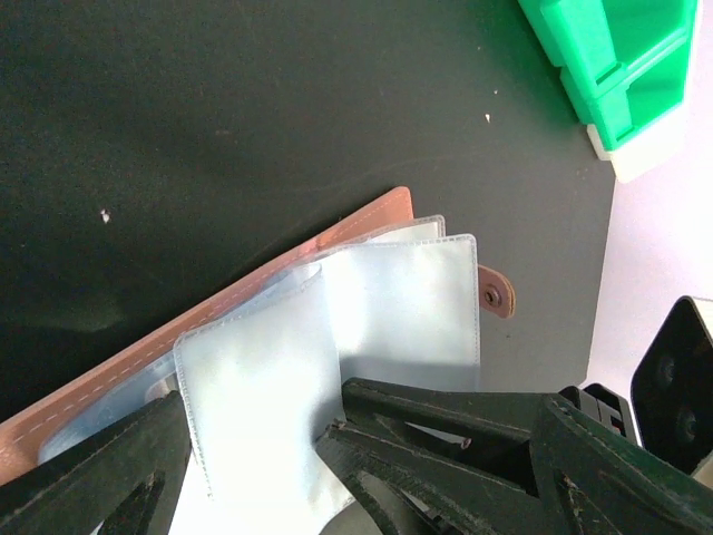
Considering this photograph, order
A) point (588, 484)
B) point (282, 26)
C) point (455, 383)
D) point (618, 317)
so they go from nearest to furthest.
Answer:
point (588, 484)
point (282, 26)
point (455, 383)
point (618, 317)

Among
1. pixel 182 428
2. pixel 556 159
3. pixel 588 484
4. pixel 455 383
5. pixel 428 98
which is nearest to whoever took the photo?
pixel 588 484

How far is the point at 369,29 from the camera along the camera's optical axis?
154 millimetres

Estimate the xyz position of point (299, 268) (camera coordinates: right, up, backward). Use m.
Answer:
(-0.017, 0.001, -0.130)

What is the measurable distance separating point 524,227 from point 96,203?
0.956 ft

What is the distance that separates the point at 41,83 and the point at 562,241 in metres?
0.426

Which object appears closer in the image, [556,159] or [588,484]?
[588,484]

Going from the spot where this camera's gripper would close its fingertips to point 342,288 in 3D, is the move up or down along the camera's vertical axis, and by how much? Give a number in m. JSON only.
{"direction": "up", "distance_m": 0.027}

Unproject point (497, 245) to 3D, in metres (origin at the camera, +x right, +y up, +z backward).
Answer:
(0.090, 0.016, -0.282)

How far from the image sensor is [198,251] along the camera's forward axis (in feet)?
0.367

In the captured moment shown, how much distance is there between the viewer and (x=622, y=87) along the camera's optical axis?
31.2 cm

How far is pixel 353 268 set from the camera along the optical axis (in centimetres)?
14.7

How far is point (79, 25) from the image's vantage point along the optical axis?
85 millimetres

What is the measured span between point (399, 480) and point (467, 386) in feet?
0.151

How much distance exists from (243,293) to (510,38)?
0.760 ft

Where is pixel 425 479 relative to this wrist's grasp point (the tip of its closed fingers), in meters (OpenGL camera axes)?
(0.019, -0.026, -0.028)

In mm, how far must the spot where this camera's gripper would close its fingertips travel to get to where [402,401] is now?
48

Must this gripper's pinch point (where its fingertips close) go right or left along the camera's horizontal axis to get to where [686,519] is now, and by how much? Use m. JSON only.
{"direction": "right", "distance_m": 0.039}

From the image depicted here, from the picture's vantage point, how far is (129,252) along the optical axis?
0.098 meters

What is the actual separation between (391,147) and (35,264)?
0.127m

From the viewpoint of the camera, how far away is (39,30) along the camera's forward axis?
0.080 metres

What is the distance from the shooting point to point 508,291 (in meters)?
0.176

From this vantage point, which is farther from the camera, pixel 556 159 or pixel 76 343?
pixel 556 159

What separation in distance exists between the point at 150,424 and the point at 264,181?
0.237ft

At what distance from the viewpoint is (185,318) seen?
0.352 feet

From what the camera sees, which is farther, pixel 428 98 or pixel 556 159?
pixel 556 159

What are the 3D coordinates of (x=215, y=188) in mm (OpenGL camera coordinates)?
(-37, 21, -114)
